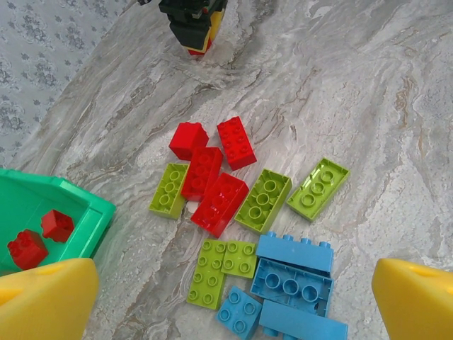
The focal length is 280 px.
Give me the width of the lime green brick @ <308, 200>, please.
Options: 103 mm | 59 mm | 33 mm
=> 33 mm
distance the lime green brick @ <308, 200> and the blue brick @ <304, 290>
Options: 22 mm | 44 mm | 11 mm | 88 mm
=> 88 mm
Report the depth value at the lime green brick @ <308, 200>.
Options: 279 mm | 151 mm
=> 279 mm
